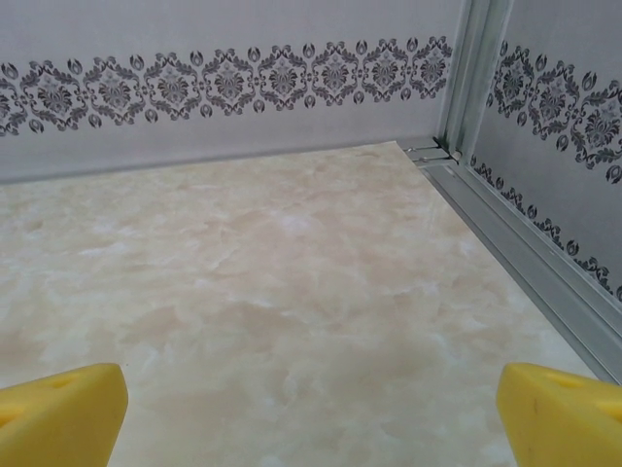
How far is the metal rail seen at (525, 243) from where the picture was taken? Answer: approximately 14.5 inches
farther from camera: the spot at pixel (346, 348) or the post seen at (471, 68)? Answer: the post seen at (471, 68)
Does the camera see the spot at pixel (45, 229) at a greater distance than the spot at pixel (353, 184)? Return a boolean. Answer: false
nearer the camera? the spot at pixel (431, 449) or the spot at pixel (302, 354) Answer: the spot at pixel (431, 449)
For this image, determine the depth of the spot at pixel (395, 368). Answer: approximately 8.7 inches
